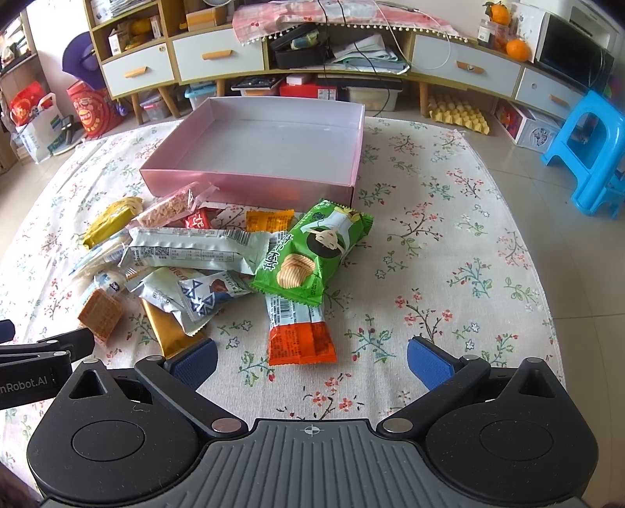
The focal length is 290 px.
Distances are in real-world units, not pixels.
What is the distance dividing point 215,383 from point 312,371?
0.07m

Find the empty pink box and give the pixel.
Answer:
(249, 184)

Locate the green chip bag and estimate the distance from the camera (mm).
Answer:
(313,250), 206 mm

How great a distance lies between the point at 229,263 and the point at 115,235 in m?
0.13

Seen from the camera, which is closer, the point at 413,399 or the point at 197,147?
the point at 413,399

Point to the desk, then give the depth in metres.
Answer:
(449,250), 0.257 metres

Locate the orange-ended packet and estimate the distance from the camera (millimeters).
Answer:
(300,332), 202 millimeters

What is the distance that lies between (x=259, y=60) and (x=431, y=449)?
1.10 metres

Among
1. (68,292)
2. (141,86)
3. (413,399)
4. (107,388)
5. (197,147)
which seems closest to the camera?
(107,388)

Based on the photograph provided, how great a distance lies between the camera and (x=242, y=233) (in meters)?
0.23

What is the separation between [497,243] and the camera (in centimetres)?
25.9

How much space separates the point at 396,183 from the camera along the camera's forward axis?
0.31 metres

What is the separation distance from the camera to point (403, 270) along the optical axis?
0.804 feet

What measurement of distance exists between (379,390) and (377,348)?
3.2cm

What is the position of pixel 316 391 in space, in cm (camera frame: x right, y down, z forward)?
(0.2, 8.3, 19.0)

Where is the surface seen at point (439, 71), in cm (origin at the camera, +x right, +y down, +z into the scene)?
(44.1, -70.1, 78.2)

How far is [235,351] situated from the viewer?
0.21 meters

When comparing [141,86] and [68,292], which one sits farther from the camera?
[141,86]

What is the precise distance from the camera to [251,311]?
225 millimetres

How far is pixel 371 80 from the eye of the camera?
85.6 centimetres

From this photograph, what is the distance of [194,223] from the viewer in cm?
24.0
